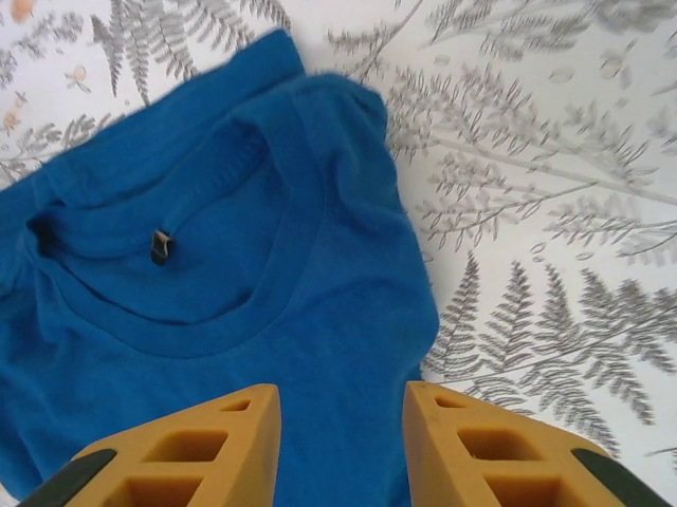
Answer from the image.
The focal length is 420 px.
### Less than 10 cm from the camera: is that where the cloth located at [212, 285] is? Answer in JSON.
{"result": false}

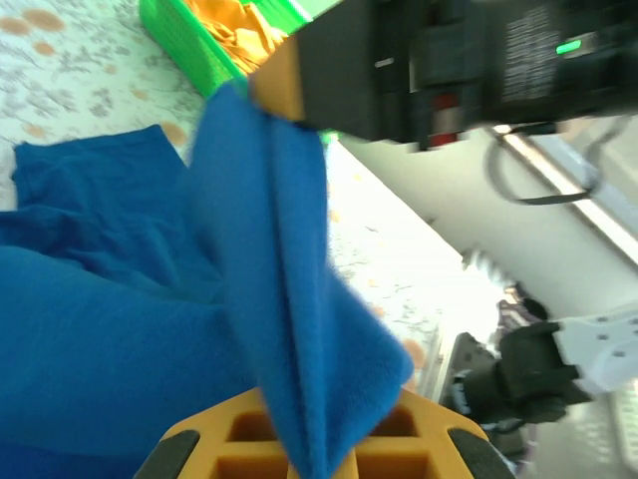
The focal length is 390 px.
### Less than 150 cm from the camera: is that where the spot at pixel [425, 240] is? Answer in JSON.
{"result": true}

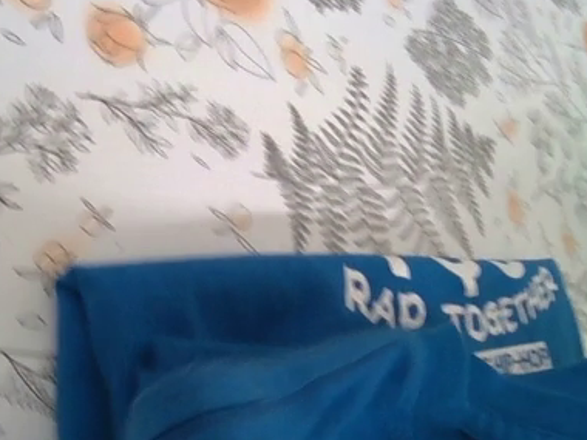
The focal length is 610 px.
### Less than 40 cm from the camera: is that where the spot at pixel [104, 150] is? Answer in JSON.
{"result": true}

